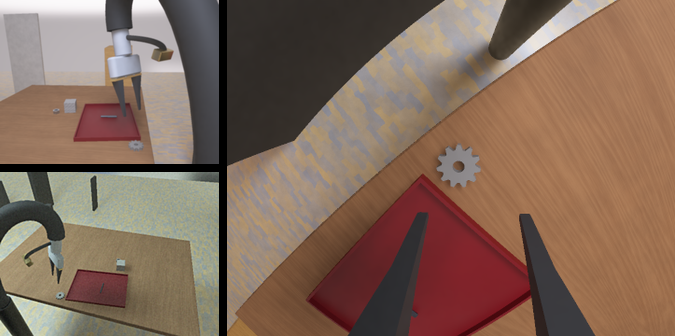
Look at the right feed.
Estimate the distance that separates the tray located at [448, 275] and the gear located at [460, 157].
roughly 6.1 inches
Is the spot at pixel [491, 10] nearer than 21 inches to the camera or not?
no
At what distance from the camera does the tray located at [448, 275] appear?
roughly 12.3 inches
Say the depth of the gear located at [460, 157].
roughly 10.4 inches
What's the distance from my viewpoint to the spot at pixel [441, 143]?
roughly 10.6 inches
In this image, is the spot at pixel [379, 212] over 7.9 inches away from the camera?
yes
Depth comparison between the spot at pixel [264, 260] and the spot at pixel [258, 36]: which is farther?
the spot at pixel [264, 260]
how far is the spot at pixel [491, 10] from the spot at pixel [410, 96] in real life
roughly 17.6 inches
